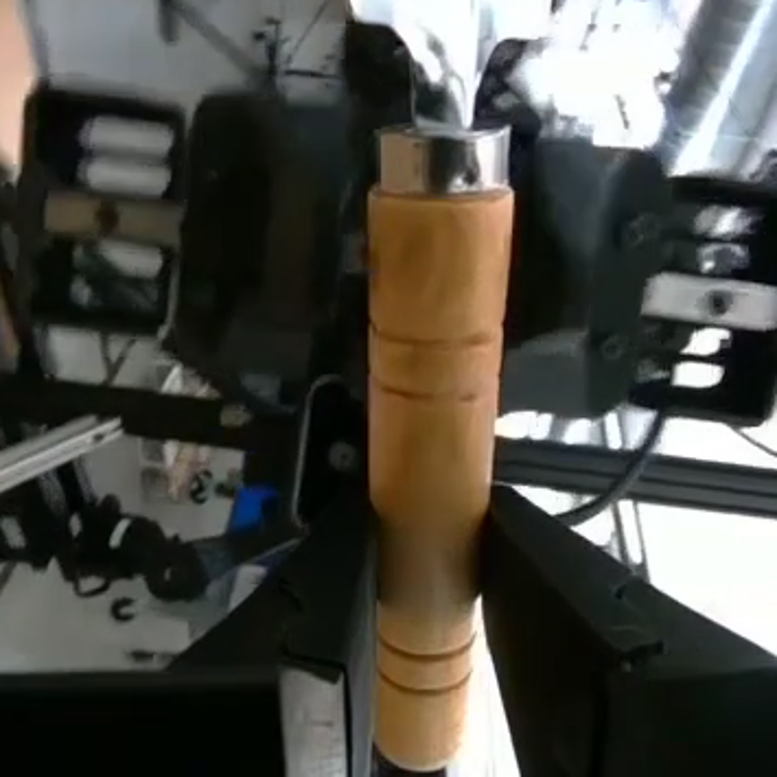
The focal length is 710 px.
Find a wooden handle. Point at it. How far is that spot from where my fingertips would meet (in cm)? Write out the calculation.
Where the fingertips would meet: at (417, 514), depth ≈ 11.0 cm
Wooden handle: at (441, 237), depth ≈ 7.9 cm
Ahead = object depth − fingertip depth = 7.9 − 11.0 = -3.1 cm
Right of the fingertips ≈ 0.0 cm
Down from the fingertips ≈ -3.6 cm
Total distance = √(ahead² + right² + down²) = √((-3.1)² + 0.0² + (-3.6)²) = 4.8 cm
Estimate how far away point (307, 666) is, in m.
0.058
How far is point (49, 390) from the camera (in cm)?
55.5
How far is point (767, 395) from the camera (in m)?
0.173
